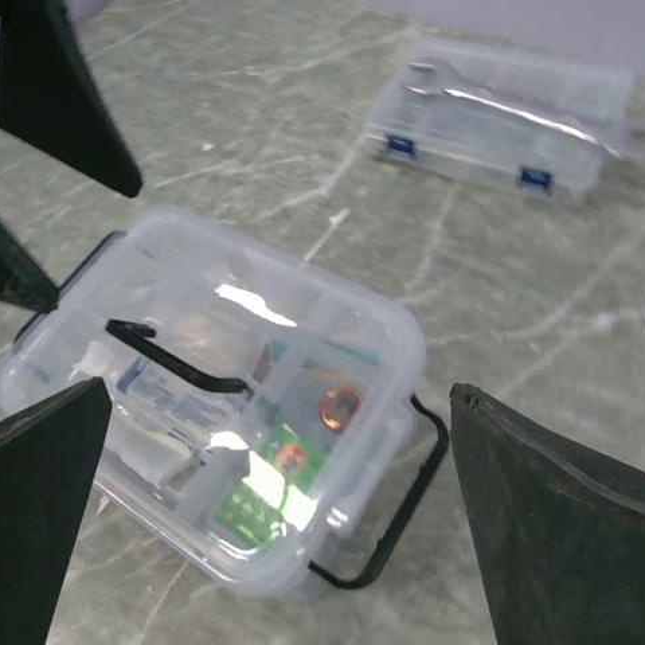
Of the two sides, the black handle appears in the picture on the left.
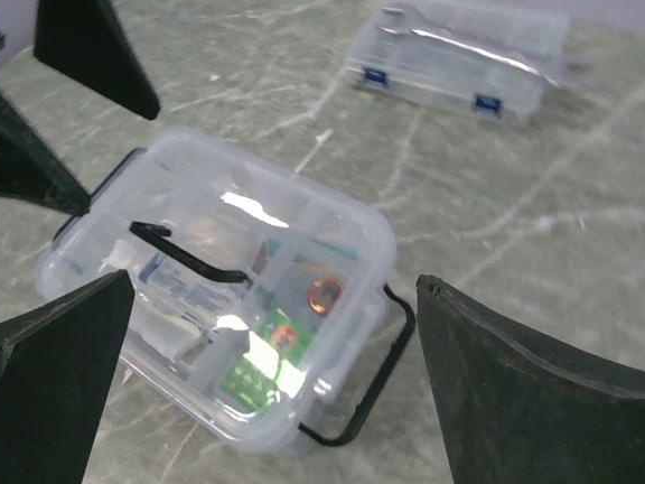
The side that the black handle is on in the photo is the left.
